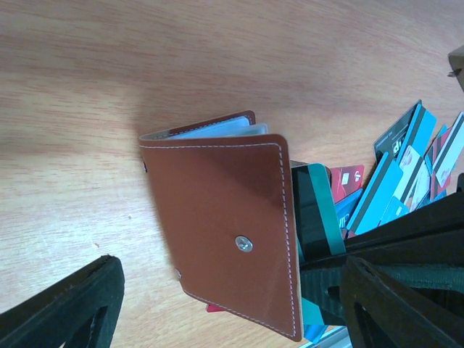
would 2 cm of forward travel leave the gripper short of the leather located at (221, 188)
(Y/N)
Y.
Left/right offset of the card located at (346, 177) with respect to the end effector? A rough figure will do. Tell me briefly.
Probably 10 cm right.
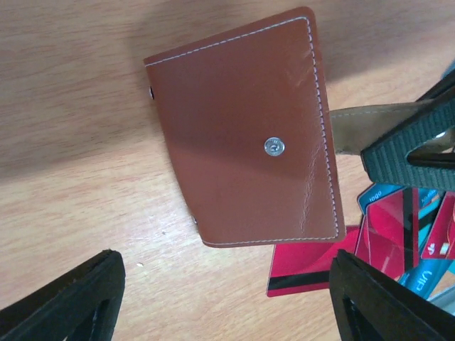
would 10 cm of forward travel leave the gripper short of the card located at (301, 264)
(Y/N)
N.
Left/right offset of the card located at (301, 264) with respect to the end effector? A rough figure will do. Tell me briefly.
Probably 5 cm right.
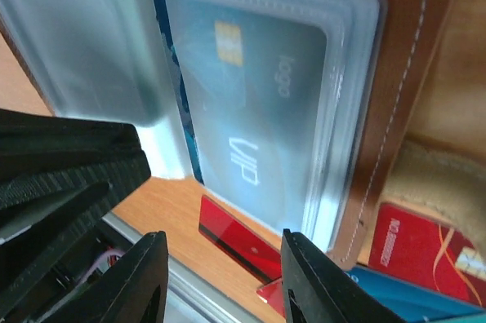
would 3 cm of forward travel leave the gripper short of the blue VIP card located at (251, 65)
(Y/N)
N.
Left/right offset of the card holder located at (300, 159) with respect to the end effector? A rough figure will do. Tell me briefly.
Probably 2 cm right.
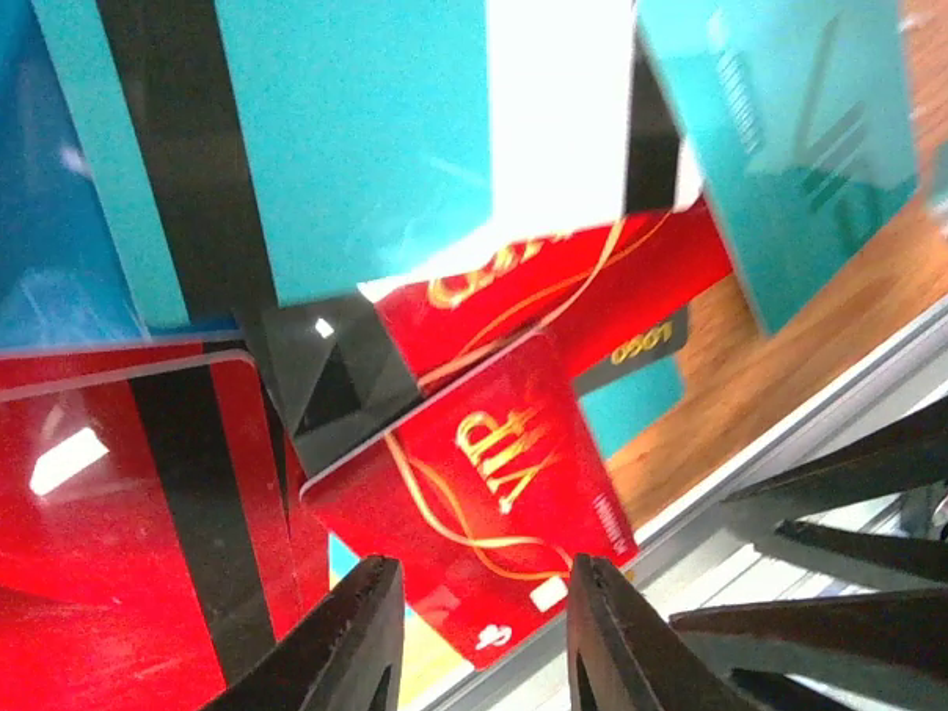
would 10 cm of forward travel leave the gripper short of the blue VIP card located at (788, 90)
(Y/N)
N.
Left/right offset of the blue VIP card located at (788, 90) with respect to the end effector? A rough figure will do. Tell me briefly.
Probably 6 cm right.
